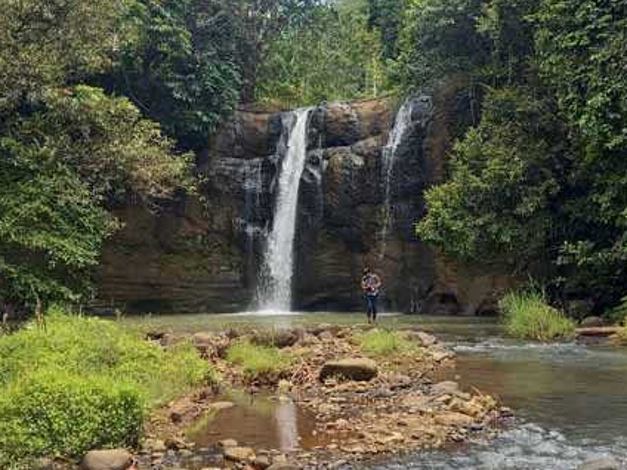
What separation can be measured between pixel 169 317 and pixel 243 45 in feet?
37.6

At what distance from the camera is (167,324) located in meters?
19.2

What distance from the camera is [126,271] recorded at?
24.8 m

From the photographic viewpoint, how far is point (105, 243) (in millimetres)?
24276

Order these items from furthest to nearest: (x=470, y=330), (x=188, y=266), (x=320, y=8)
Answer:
1. (x=320, y=8)
2. (x=188, y=266)
3. (x=470, y=330)

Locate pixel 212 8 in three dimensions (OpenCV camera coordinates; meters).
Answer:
(-3.59, -8.05, 27.72)

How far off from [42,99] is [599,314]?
14474mm

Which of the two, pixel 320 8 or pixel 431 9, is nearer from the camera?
pixel 431 9

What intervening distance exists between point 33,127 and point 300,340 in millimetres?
9915

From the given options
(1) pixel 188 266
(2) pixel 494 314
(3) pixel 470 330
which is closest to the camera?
(3) pixel 470 330

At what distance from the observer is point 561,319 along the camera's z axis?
16.1 m

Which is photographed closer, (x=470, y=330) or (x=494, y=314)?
(x=470, y=330)

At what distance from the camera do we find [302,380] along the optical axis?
1014cm

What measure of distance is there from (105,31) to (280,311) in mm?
9971

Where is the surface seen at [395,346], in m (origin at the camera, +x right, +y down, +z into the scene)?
(1.33, 1.81, 12.28)

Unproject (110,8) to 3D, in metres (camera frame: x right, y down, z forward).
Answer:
(-5.10, -5.69, 19.67)

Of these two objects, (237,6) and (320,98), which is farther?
(320,98)

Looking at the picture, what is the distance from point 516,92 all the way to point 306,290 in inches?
363

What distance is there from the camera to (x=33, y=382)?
6.68m

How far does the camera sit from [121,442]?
21.7 ft

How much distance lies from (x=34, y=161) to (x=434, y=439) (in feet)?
47.4

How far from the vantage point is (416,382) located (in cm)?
993

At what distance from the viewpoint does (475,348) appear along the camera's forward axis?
45.4ft
